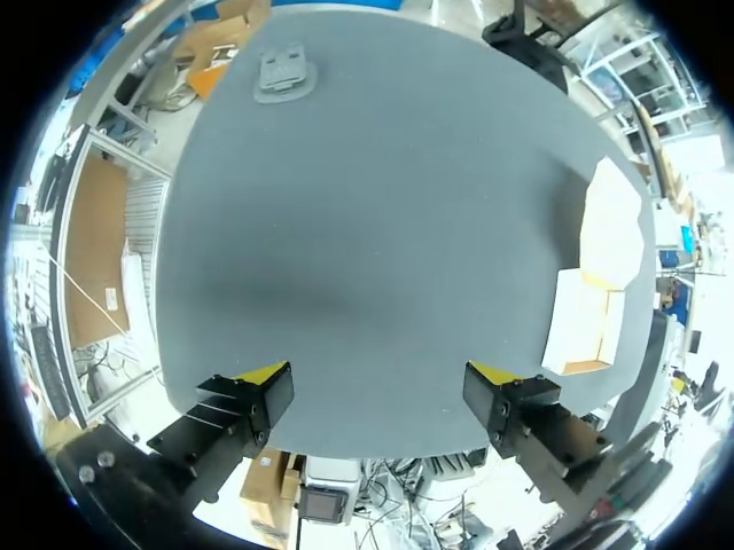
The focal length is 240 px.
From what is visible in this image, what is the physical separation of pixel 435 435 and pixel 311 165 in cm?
35.5

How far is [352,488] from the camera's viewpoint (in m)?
0.704

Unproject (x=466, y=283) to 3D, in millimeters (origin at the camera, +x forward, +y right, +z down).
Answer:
(255, 99, 0)

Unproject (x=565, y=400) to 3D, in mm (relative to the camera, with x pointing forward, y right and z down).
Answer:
(302, 348, 217)

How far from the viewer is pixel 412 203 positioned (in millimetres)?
242

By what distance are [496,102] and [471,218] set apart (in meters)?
0.212

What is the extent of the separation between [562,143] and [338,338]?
0.479 m

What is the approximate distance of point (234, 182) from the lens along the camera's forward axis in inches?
8.39

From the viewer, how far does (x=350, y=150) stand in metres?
0.230

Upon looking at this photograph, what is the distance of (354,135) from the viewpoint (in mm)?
230

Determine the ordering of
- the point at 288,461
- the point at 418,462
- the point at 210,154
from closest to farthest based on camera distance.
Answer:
1. the point at 210,154
2. the point at 288,461
3. the point at 418,462

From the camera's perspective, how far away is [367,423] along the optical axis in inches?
9.71

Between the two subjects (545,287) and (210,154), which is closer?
(210,154)

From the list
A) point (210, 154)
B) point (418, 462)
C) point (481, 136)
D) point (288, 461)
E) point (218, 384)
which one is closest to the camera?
point (218, 384)

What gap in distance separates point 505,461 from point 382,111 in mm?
2006

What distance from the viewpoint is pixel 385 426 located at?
0.821ft

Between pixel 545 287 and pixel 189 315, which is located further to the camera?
pixel 545 287

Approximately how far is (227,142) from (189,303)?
0.629ft

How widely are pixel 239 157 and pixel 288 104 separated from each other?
0.088 m

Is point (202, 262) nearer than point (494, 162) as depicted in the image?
Yes

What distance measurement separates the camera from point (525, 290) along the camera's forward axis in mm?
269

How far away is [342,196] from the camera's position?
232mm

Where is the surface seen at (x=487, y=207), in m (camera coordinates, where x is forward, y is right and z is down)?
(0.256, 0.132, -0.090)
